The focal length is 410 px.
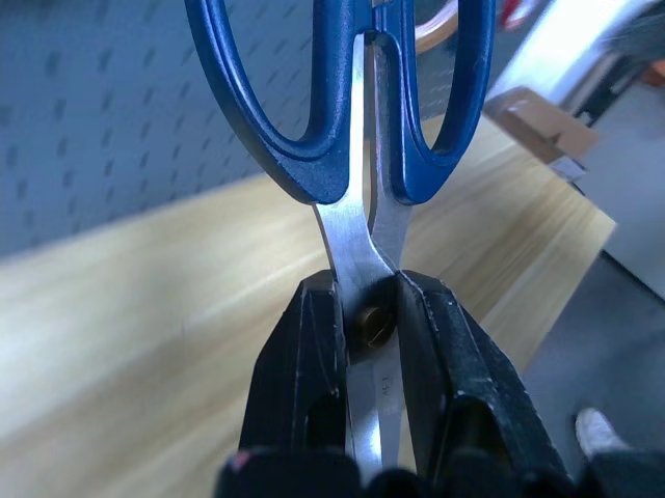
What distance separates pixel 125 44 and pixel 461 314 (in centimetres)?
22.5

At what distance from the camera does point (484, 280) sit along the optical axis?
411mm

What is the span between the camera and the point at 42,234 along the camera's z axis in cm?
27.1

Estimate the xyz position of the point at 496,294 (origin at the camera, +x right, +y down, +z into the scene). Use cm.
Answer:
(16.2, 4.2, 40.5)

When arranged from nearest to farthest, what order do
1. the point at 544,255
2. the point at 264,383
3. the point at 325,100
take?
the point at 264,383 → the point at 325,100 → the point at 544,255

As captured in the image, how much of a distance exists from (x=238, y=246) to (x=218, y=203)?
0.047m

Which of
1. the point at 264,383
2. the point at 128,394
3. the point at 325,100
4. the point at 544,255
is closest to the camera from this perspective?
the point at 264,383

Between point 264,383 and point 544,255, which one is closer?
point 264,383

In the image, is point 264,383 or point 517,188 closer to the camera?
point 264,383

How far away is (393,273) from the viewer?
0.330ft

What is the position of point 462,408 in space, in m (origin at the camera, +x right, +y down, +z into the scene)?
(0.020, 0.024, 0.063)

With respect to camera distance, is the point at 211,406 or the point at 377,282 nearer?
the point at 377,282

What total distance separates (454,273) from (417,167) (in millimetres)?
317

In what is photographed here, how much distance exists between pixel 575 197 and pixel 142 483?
63.2 cm

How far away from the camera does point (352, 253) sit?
95 millimetres

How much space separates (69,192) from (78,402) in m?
0.131

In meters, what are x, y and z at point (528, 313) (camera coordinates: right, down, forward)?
(0.194, 0.062, 0.404)

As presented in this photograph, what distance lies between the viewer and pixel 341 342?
0.239ft

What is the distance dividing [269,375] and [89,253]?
27.4 cm

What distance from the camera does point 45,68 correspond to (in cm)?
19.5

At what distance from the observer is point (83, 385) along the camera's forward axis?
0.240 m

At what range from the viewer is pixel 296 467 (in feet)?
0.162

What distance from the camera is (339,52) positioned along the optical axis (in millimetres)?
88
